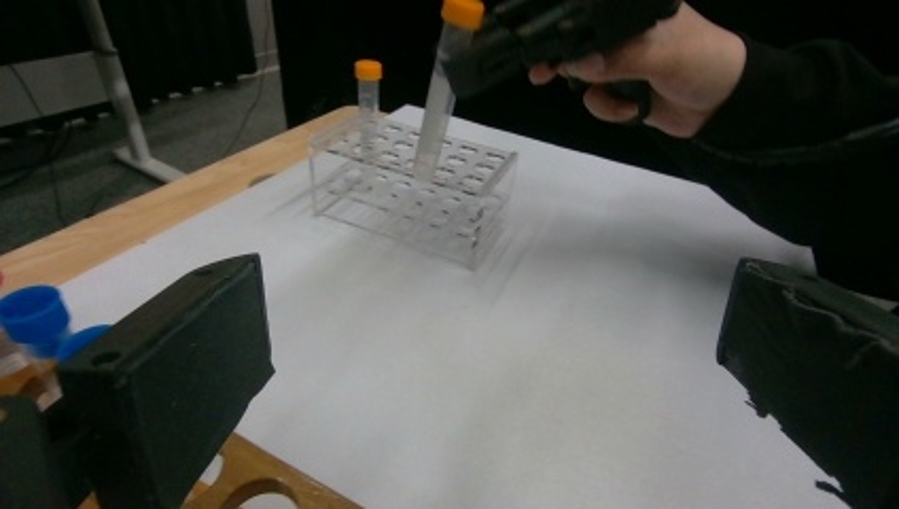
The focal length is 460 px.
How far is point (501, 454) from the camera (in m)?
0.247
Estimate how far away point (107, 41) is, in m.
1.393
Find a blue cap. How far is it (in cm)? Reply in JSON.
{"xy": [32, 306], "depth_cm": 14.2}
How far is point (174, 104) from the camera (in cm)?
212.2
